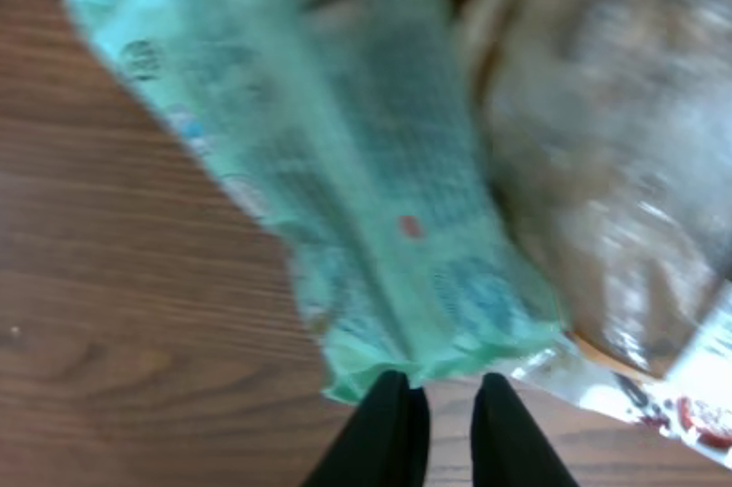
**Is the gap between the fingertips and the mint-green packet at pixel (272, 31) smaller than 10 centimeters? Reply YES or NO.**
YES

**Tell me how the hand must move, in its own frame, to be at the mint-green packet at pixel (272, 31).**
left by 3.2 centimeters, then up by 5.0 centimeters, then forward by 4.9 centimeters

